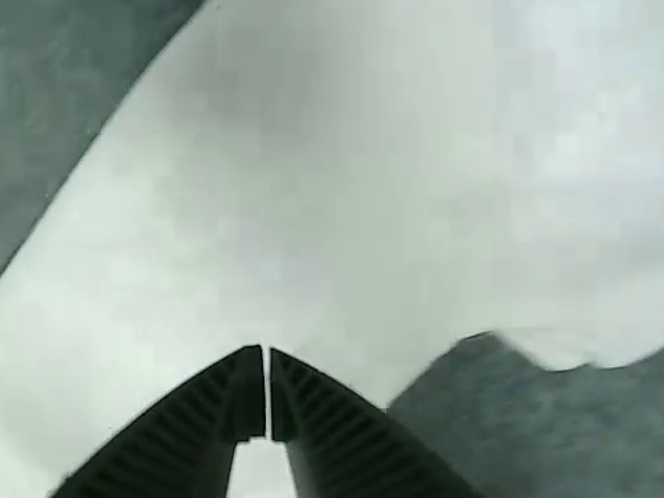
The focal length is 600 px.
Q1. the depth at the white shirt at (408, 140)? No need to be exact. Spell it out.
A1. twenty-one centimetres

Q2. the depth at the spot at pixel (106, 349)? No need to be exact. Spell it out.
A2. twenty-three centimetres

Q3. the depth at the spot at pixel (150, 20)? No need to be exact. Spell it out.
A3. twenty-one centimetres

